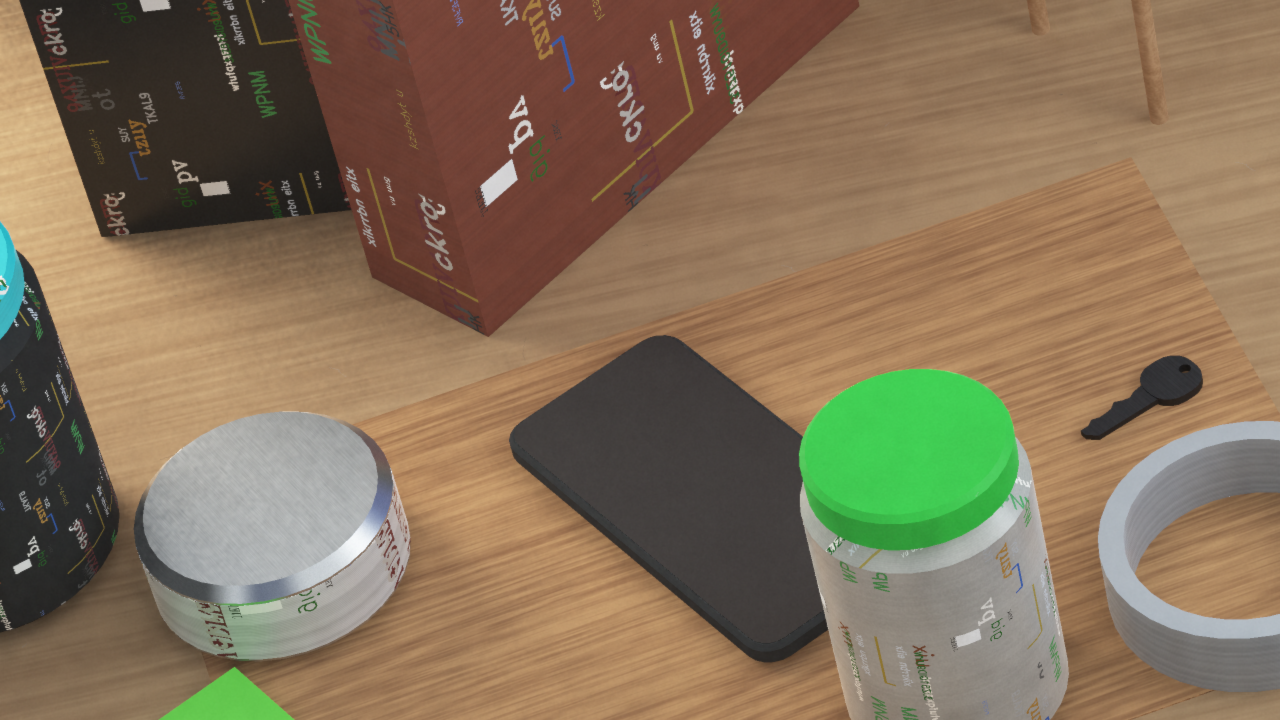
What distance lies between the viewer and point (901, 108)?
1.843m

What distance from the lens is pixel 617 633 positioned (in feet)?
5.540

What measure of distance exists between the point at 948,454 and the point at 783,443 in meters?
0.169

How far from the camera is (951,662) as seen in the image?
1.583 metres

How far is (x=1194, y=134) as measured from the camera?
1.806m

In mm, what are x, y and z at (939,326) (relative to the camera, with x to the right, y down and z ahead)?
(98, -11, 1761)

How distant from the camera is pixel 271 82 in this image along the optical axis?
1.817 m

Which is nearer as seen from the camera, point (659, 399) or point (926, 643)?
point (926, 643)

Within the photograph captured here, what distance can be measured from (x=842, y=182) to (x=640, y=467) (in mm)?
150

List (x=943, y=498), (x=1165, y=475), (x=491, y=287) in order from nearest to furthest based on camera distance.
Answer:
(x=943, y=498), (x=1165, y=475), (x=491, y=287)

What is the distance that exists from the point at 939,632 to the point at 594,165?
11.49 inches

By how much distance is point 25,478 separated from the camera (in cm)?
169.9

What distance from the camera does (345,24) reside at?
1727mm

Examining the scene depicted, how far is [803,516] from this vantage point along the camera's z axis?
1.581 meters

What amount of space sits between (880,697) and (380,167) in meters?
0.285

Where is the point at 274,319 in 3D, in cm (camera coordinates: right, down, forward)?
(-12.4, -1.4, 182.5)

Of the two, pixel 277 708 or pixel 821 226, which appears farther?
pixel 821 226
